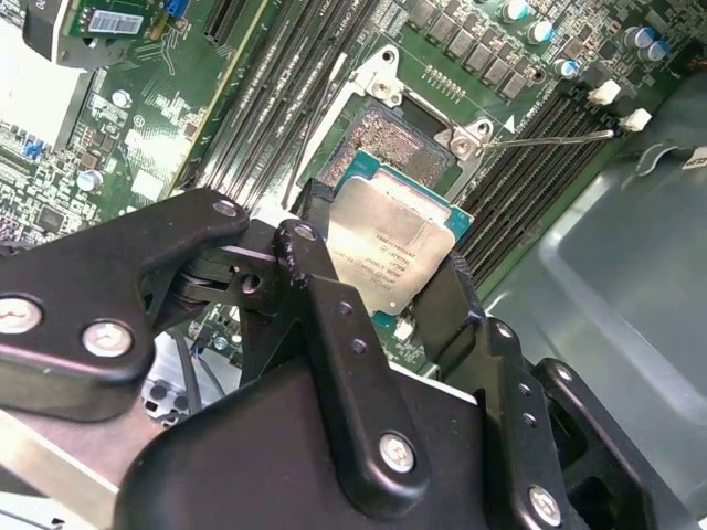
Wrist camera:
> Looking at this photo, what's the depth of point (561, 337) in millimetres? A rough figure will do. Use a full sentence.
Point (561, 337) has a depth from the camera of 189 mm.
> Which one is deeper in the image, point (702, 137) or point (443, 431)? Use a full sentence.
For point (443, 431) versus point (702, 137), the deeper object is point (702, 137).
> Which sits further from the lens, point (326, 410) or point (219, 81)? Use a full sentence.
Depth comparison of point (219, 81) and point (326, 410): the farther is point (219, 81).
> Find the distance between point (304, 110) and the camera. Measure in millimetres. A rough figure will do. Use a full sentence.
Looking through the camera, point (304, 110) is about 205 mm away.
